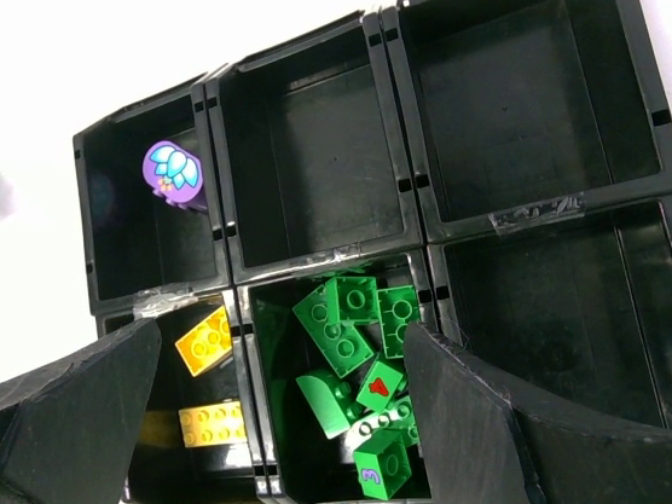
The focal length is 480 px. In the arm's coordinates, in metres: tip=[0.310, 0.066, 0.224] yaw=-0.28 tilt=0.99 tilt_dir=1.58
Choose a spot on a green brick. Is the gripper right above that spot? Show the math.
Green brick: at (352, 299)
Where the gripper would land: (399, 314)
Error right in the image ~ -0.033 m
Error up in the image ~ 0.010 m
Image right, in the arm's axes = (cos(yaw), sin(yaw)) = (cos(-0.28), sin(-0.28)) = (0.961, -0.276)
Image up, in the arm's axes = (-sin(yaw), cos(yaw)) = (0.276, 0.961)
Move = error right * image right + error up * image up = -0.033 * (0.961, -0.276) + 0.010 * (0.276, 0.961) = (-0.029, 0.019) m
Goal = tip + move = (0.310, 0.066) + (-0.029, 0.019) = (0.281, 0.085) m
Length of the move = sqrt((-0.029)**2 + 0.019**2) = 0.035 m
Lined up (within 0.02 m)? 0.035 >= 0.02, so no
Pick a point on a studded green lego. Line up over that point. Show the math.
Studded green lego: at (341, 342)
Where the gripper would land: (399, 314)
Error right in the image ~ -0.044 m
Error up in the image ~ -0.021 m
Image right, in the arm's axes = (cos(yaw), sin(yaw)) = (cos(-0.28), sin(-0.28)) = (0.961, -0.276)
Image up, in the arm's axes = (-sin(yaw), cos(yaw)) = (0.276, 0.961)
Move = error right * image right + error up * image up = -0.044 * (0.961, -0.276) + (-0.021) * (0.276, 0.961) = (-0.048, -0.008) m
Goal = tip + move = (0.310, 0.066) + (-0.048, -0.008) = (0.262, 0.058) m
Length of the move = sqrt((-0.048)**2 + (-0.008)**2) = 0.049 m
Lined up to begin with (within 0.02 m)? 0.049 >= 0.02, so no
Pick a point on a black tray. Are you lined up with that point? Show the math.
Black tray: at (532, 97)
Where the gripper would land: (399, 314)
Error right in the image ~ 0.085 m
Error up in the image ~ 0.143 m
Image right, in the arm's axes = (cos(yaw), sin(yaw)) = (cos(-0.28), sin(-0.28)) = (0.961, -0.276)
Image up, in the arm's axes = (-sin(yaw), cos(yaw)) = (0.276, 0.961)
Move = error right * image right + error up * image up = 0.085 * (0.961, -0.276) + 0.143 * (0.276, 0.961) = (0.121, 0.114) m
Goal = tip + move = (0.310, 0.066) + (0.121, 0.114) = (0.431, 0.180) m
Length of the move = sqrt(0.121**2 + 0.114**2) = 0.166 m
Lined up (within 0.02 m)? 0.166 >= 0.02, so no
